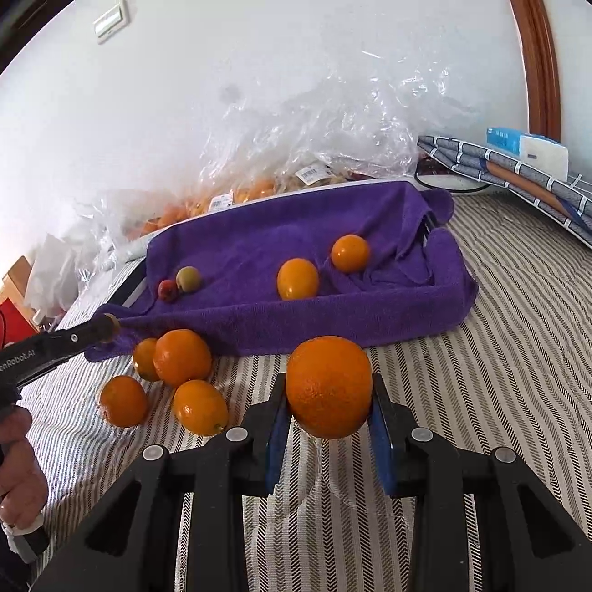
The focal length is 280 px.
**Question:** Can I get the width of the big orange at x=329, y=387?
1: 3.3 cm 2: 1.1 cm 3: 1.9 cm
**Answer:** 1: 3.3 cm

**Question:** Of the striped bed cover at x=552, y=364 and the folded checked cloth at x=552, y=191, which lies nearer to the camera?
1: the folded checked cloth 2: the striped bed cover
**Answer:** 2: the striped bed cover

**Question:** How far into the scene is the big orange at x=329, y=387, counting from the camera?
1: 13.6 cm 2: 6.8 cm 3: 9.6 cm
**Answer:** 3: 9.6 cm

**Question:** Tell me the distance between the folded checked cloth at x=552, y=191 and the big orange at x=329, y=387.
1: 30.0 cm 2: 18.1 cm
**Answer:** 1: 30.0 cm

